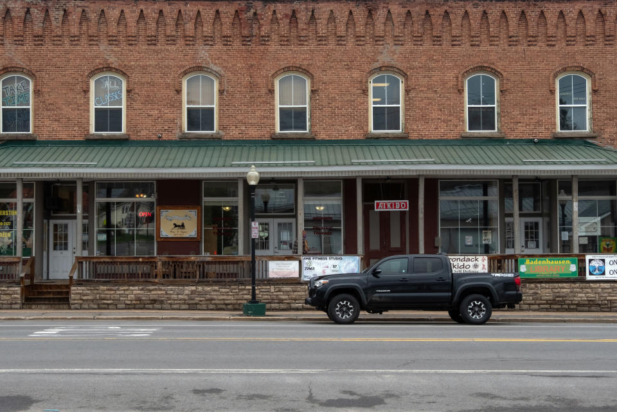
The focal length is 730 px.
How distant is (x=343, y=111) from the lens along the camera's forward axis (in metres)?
24.0

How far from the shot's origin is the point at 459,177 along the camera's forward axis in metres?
23.7

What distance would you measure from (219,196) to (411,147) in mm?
6353

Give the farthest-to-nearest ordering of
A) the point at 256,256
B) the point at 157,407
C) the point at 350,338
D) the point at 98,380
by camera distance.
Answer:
the point at 256,256 → the point at 350,338 → the point at 98,380 → the point at 157,407

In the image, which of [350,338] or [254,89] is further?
[254,89]

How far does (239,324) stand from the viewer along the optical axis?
58.4 ft

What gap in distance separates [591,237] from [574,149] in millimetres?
3003

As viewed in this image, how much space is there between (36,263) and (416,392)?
17645mm

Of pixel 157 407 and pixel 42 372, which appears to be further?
pixel 42 372

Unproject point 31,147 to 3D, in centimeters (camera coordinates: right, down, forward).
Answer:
(-884, -187, 2330)

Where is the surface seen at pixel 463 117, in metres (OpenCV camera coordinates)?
(5.09, -2.91, 24.06)

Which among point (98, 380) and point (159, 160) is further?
point (159, 160)

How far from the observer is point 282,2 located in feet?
78.8

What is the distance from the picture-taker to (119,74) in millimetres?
23797

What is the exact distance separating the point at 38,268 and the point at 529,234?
16.2 meters

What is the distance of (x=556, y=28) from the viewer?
24.1 metres

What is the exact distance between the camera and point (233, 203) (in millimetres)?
23609

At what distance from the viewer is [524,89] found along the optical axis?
2409 cm

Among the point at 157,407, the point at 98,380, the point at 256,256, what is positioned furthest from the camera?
the point at 256,256

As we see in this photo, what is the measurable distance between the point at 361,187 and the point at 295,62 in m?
4.76

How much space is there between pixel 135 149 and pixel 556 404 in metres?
17.5

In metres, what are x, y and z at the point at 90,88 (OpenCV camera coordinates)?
(-7.06, -3.80, 23.67)

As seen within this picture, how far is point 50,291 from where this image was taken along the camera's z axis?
2189 cm
